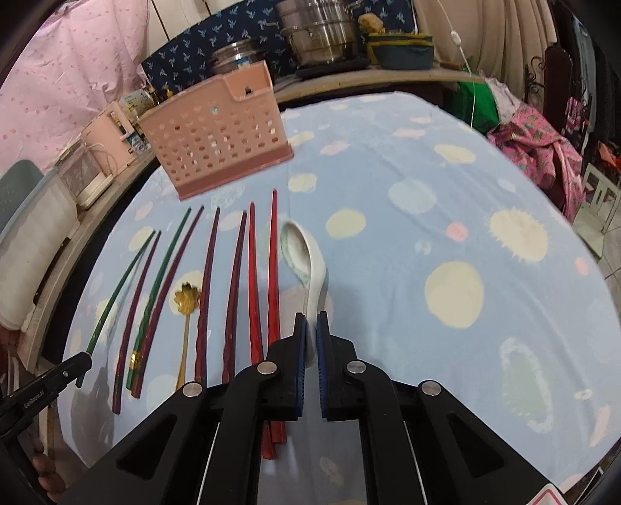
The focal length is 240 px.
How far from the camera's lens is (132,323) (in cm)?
19.6

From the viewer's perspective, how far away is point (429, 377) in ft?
0.38

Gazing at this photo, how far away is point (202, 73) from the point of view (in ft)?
2.99

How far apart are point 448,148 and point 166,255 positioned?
0.37m

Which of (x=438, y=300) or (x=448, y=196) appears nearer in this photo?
(x=438, y=300)

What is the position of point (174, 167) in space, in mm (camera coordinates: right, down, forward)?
(-197, -133, 284)

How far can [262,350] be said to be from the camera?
0.15 m

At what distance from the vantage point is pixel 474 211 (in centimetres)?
17.7

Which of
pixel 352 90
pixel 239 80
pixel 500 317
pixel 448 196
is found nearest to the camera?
pixel 500 317

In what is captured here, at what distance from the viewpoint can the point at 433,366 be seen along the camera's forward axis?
0.385ft

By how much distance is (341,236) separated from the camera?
0.20 metres

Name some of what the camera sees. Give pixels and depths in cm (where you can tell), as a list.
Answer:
- gold flower spoon (188, 311): 18.6 cm
- pink perforated utensil holder (217, 136): 26.5 cm
- white ceramic spoon (306, 267)

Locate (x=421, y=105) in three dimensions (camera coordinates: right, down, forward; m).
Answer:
(0.219, -0.311, 0.372)

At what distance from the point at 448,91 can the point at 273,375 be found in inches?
39.43

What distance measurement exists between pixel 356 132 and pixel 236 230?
0.765 ft

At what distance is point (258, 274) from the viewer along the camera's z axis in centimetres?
19.3

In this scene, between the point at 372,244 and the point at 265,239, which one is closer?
the point at 372,244

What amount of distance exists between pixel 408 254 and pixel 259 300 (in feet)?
0.39
